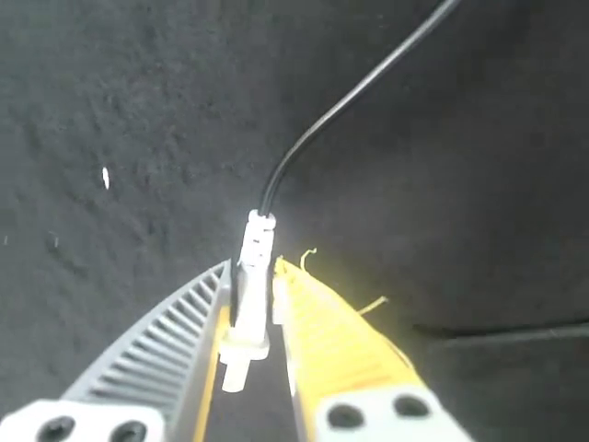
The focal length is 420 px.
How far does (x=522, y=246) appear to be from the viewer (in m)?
0.174

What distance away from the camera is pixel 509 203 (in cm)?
16.7

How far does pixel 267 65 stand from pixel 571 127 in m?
0.115

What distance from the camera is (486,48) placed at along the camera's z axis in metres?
0.146

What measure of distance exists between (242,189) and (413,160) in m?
0.068

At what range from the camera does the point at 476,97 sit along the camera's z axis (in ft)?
0.499

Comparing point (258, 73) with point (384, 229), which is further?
point (384, 229)

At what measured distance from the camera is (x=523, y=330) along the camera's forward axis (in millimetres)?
189

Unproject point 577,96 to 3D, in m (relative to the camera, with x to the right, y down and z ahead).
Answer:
(0.106, -0.043, 0.151)

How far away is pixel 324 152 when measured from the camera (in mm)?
161

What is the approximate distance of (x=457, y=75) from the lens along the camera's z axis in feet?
0.491

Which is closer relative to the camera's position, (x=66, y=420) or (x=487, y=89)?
(x=66, y=420)

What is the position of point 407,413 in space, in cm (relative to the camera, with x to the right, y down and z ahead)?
(2.3, 3.6, 7.7)

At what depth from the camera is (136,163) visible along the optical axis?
0.540 feet

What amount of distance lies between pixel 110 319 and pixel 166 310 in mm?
106

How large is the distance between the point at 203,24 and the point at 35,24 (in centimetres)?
5.9

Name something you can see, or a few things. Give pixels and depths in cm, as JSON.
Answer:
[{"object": "plug", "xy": [247, 318], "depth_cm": 13.1}]

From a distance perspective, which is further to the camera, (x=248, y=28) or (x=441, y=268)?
(x=441, y=268)
